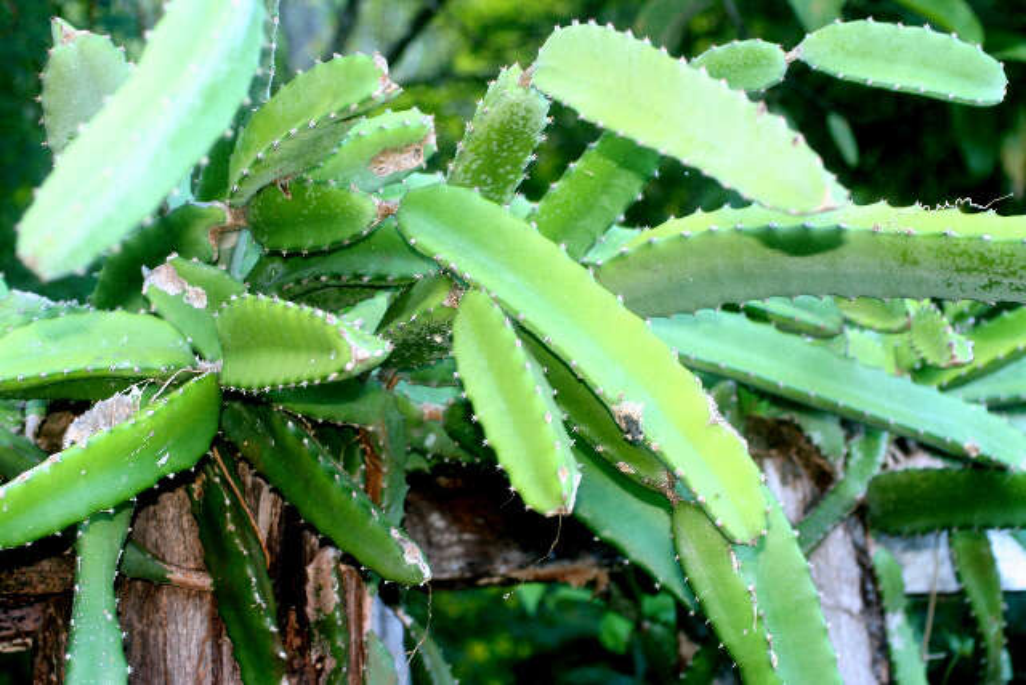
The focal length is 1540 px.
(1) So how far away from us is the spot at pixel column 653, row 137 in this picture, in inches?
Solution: Roughly 28.7 in.
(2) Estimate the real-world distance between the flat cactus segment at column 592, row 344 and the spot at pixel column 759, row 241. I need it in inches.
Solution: Roughly 5.2 in.
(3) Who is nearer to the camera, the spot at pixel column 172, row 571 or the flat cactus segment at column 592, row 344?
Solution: The flat cactus segment at column 592, row 344.
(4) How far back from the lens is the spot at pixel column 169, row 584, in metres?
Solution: Roughly 0.898 m.
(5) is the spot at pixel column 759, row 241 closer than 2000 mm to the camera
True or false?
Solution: True.
